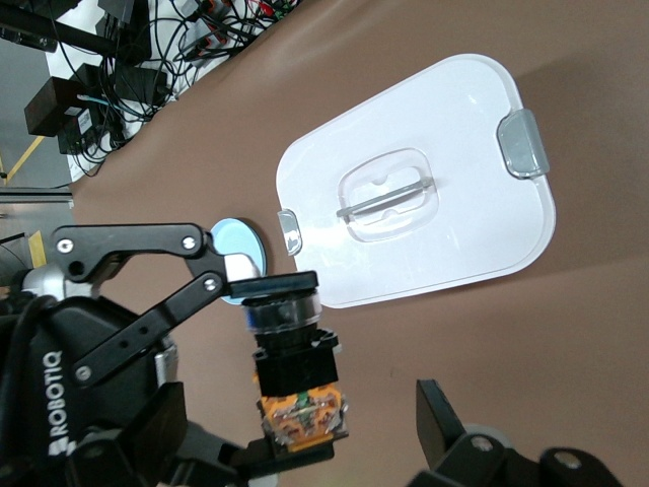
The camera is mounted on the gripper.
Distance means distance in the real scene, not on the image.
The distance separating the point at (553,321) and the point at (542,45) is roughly 354 millimetres.
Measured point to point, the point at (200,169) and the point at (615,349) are 815 millimetres apart.
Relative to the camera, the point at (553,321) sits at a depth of 512 millimetres.
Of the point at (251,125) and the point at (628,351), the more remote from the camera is the point at (251,125).
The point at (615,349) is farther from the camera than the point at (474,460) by 379 millimetres.
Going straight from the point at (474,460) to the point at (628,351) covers 501 millimetres.
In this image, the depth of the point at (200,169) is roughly 884 millimetres.
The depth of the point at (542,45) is 489 millimetres.
